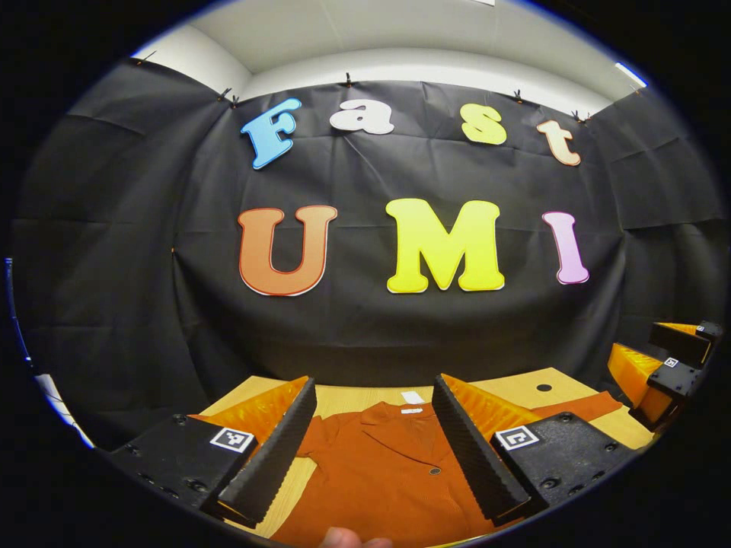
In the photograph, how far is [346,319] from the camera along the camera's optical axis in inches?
25.19

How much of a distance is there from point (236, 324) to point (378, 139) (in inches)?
30.96

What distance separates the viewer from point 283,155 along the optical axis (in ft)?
2.204

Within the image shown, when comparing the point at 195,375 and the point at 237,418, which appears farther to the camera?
the point at 195,375

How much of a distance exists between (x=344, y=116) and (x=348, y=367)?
3.046 feet

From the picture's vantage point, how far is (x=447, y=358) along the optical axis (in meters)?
0.653

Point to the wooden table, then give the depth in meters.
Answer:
[349, 398], 0.616 meters

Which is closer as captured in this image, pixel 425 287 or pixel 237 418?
pixel 237 418

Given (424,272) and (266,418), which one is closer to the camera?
(266,418)

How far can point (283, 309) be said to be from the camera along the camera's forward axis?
64.8 cm

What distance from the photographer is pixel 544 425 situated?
0.188 feet

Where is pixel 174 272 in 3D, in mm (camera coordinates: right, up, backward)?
(-628, 8, -620)

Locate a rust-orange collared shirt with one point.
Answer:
(387,472)

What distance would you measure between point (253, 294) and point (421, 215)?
535 mm

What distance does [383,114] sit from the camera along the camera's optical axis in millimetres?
669

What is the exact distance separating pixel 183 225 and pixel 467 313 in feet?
3.070

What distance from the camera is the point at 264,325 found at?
65.5 centimetres

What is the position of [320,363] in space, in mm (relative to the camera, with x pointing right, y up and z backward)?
(-136, -302, -675)

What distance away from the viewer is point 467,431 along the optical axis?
0.250 feet
